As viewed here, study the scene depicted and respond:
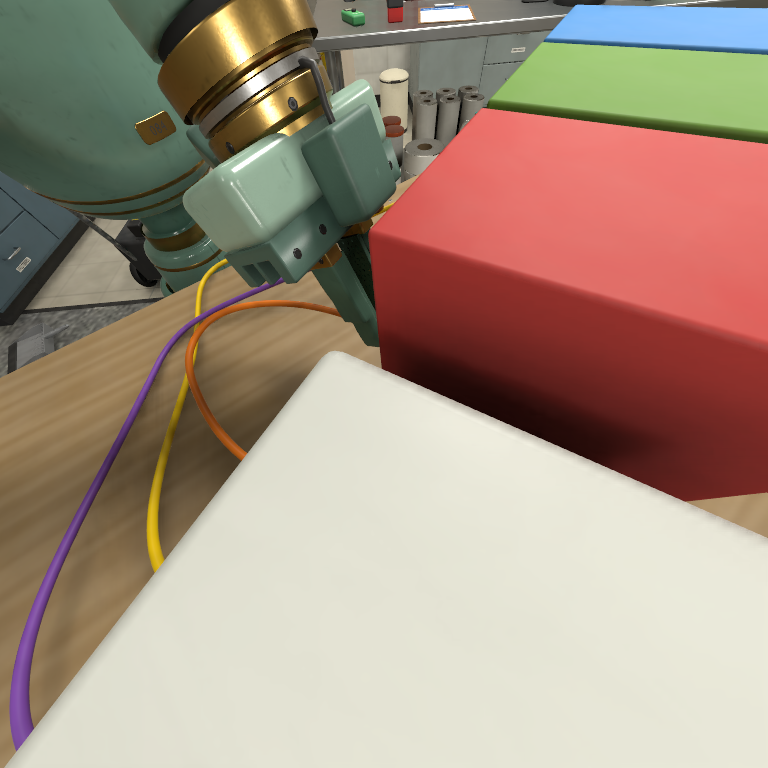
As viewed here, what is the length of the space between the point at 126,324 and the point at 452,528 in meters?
0.423

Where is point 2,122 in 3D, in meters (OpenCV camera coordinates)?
(-0.443, -0.304, 0.313)

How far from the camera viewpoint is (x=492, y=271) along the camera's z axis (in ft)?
0.249

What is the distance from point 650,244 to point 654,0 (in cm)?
190.2

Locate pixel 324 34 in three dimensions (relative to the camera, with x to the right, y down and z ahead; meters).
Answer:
(-0.217, -1.272, 0.982)

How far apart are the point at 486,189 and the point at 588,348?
64 mm

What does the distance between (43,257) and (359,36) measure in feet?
7.118

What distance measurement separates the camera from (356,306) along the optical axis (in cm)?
17.8

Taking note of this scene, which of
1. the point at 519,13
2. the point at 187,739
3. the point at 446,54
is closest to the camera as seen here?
the point at 187,739

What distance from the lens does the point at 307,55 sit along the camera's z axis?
107 mm

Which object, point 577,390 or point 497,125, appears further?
point 497,125

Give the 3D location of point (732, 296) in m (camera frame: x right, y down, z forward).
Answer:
(0.085, -0.021, 0.065)

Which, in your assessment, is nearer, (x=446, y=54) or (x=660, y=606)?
(x=660, y=606)

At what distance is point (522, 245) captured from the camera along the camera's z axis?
7.8 centimetres

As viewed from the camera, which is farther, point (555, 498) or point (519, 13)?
point (519, 13)

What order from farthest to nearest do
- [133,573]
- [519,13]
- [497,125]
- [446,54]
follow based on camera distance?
[446,54] > [519,13] > [133,573] > [497,125]

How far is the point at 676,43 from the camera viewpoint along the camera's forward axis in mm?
163

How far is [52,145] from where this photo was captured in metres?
0.345

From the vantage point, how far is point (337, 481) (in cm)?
6.8

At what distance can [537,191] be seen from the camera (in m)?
0.092

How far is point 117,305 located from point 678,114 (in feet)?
7.457

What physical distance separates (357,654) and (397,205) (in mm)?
120

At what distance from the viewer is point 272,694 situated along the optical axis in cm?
5.0
